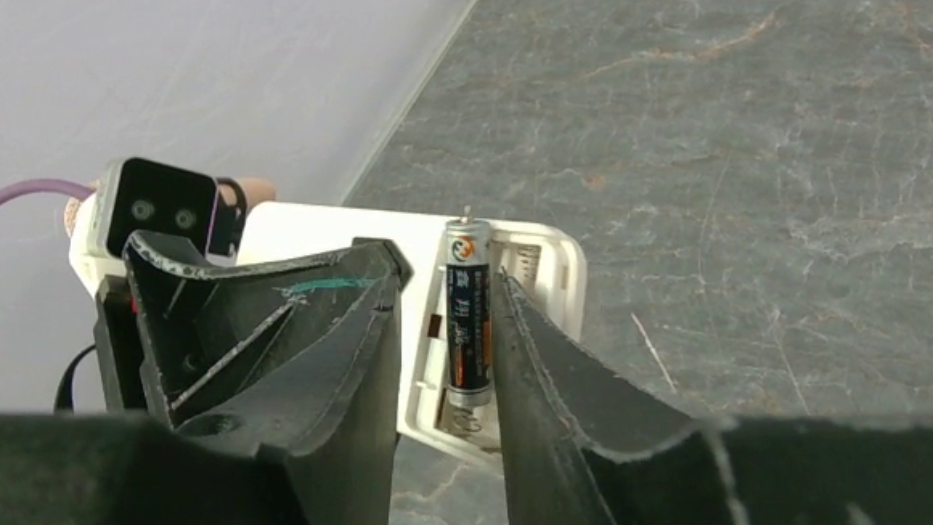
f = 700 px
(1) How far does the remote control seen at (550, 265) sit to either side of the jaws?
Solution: right: 22 millimeters
